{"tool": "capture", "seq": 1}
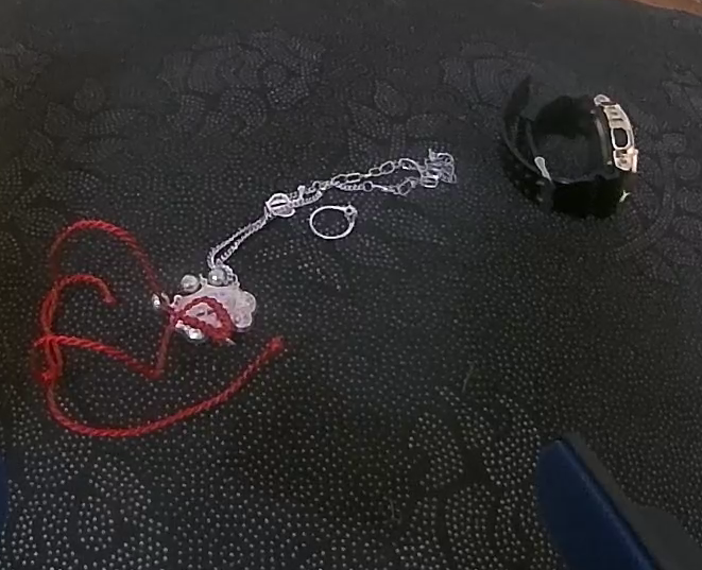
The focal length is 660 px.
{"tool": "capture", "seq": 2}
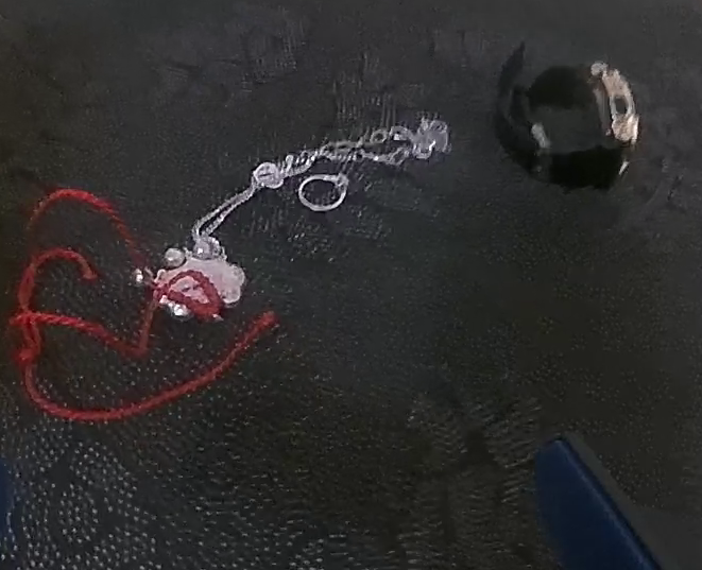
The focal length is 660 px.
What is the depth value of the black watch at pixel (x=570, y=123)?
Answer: 29.8 cm
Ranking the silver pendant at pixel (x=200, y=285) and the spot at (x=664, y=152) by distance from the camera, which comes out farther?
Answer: The spot at (x=664, y=152)
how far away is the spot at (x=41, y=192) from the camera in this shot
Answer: 25.3 cm
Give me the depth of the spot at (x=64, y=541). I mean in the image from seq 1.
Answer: 19.0 cm
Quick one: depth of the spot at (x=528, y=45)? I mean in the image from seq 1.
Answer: 40.5 cm
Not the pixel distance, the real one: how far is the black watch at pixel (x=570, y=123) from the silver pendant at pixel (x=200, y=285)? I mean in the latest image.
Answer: 19.2 cm
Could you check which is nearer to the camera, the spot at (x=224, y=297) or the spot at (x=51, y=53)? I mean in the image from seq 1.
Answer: The spot at (x=224, y=297)
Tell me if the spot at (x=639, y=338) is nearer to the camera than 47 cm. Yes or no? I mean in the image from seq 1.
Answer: Yes
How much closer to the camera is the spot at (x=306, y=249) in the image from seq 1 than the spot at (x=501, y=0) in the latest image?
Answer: 12.4 cm
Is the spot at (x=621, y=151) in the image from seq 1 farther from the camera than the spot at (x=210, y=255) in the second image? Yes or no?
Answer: Yes
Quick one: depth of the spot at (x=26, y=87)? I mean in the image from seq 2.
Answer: 29.1 cm
